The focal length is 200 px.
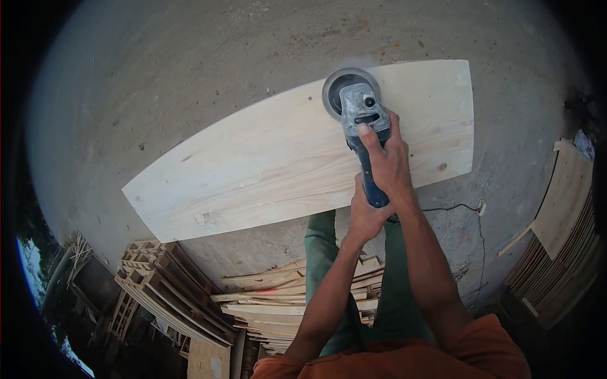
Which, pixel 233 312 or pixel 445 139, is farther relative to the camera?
pixel 233 312

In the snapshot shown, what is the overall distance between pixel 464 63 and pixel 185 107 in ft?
3.663

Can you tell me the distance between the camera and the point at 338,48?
63.7cm

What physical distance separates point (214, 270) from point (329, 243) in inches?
52.32

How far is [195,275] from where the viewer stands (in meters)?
1.391

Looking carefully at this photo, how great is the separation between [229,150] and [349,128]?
285 mm

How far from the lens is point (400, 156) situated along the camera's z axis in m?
0.267

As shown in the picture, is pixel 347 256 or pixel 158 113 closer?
pixel 347 256

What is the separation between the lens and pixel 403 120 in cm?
35.6

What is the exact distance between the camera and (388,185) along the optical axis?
276mm

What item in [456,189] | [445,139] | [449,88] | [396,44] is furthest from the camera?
[456,189]

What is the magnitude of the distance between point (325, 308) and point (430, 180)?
15.50 inches

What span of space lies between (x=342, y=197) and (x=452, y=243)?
1319 mm

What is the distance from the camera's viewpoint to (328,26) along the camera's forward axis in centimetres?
57.7

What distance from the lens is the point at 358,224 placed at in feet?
1.147

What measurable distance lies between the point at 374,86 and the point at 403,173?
175mm

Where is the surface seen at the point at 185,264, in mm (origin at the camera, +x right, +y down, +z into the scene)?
(-1093, 639, 1324)

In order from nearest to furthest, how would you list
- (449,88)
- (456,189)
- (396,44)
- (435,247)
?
(435,247) < (449,88) < (396,44) < (456,189)

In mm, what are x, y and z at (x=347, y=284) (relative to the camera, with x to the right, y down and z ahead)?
(70, 188, 352)

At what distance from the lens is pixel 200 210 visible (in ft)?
1.699

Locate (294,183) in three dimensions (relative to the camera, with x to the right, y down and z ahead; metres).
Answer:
(-0.041, -0.015, 0.453)

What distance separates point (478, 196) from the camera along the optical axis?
98.1cm

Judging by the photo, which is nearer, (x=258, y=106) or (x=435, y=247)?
(x=435, y=247)
